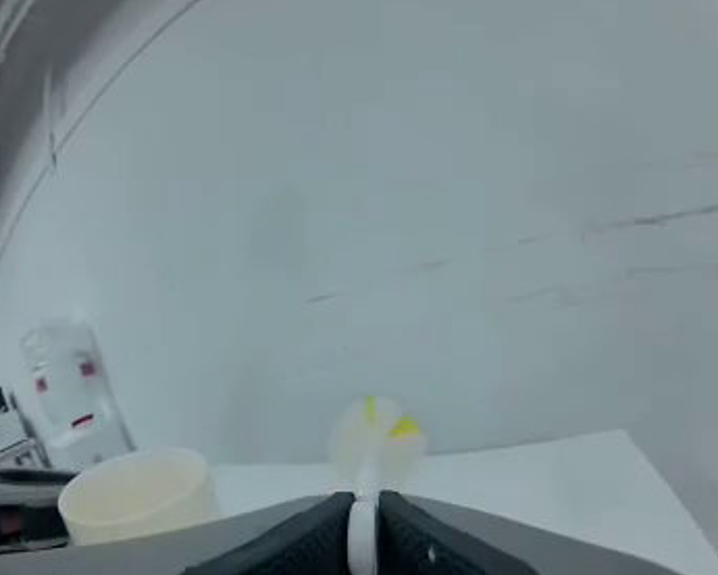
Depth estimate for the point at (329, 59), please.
70 cm
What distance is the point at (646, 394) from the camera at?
52 cm
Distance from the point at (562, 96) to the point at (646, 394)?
65 cm
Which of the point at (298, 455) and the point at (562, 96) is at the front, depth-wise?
the point at (562, 96)
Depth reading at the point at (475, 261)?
63 cm
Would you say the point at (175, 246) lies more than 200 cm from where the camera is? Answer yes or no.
no
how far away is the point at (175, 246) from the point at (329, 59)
67 cm
